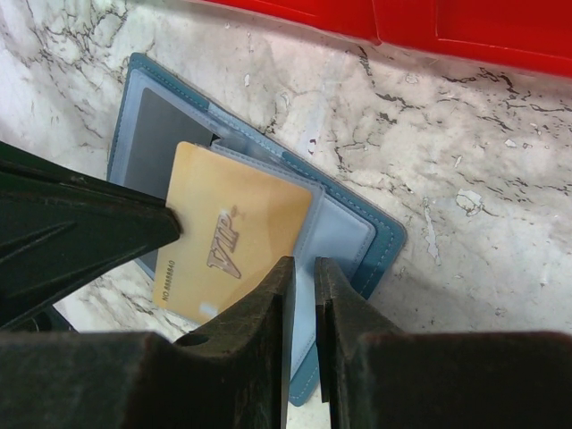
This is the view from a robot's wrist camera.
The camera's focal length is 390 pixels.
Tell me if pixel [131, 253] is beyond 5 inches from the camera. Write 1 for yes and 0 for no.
1
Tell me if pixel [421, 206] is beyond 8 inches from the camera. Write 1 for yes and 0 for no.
0
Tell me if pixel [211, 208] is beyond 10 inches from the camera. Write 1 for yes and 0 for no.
0
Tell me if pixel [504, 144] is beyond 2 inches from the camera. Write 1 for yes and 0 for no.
1
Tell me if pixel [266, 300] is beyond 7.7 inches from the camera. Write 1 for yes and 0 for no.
0
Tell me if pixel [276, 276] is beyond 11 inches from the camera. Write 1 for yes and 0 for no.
0
